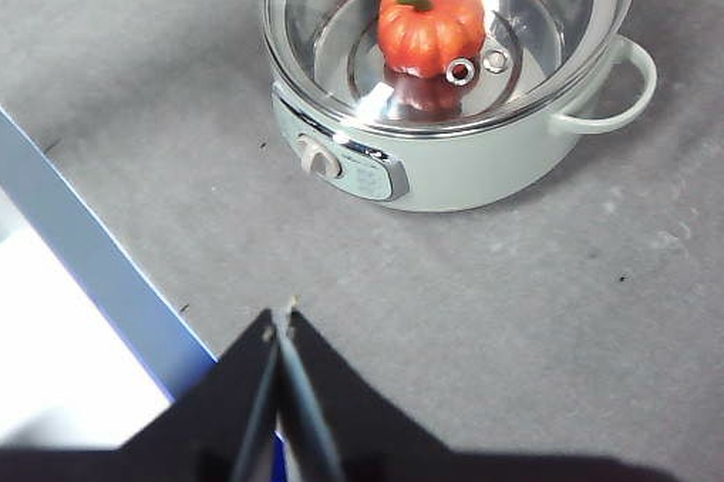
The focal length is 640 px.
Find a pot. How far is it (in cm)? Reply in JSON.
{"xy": [454, 167], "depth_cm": 41.7}
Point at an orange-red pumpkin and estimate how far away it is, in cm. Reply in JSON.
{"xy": [433, 24], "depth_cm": 45.9}
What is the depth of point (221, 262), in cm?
53.2
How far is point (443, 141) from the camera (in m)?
0.390
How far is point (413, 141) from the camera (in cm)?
39.3
